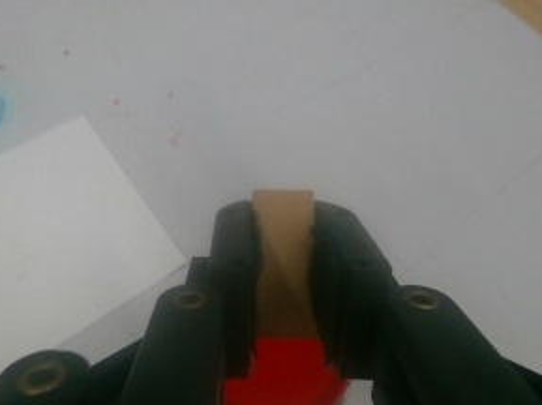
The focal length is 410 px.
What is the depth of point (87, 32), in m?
0.26
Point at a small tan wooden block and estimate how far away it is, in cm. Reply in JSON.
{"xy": [284, 207], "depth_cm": 10.3}
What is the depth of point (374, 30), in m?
0.30
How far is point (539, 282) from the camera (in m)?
0.23
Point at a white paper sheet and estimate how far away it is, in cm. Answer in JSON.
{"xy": [14, 250], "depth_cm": 19.5}
